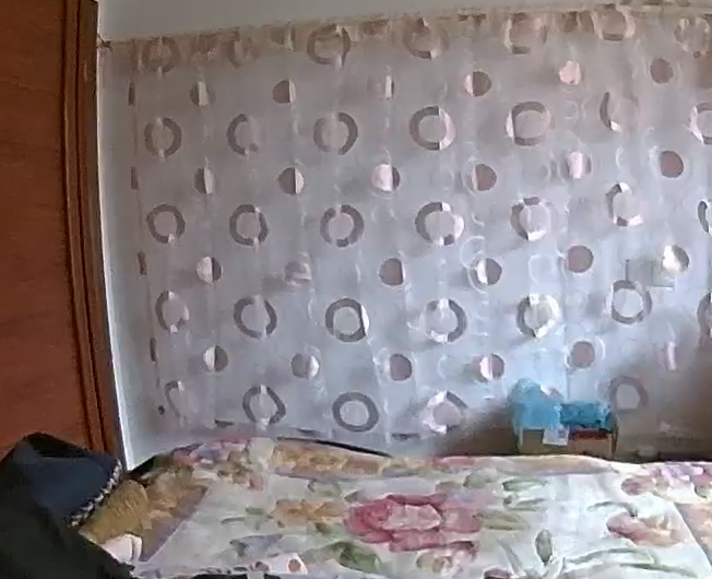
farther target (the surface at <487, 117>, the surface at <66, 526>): the surface at <487, 117>
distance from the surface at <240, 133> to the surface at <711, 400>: 1.8 m
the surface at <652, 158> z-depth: 2.0 m
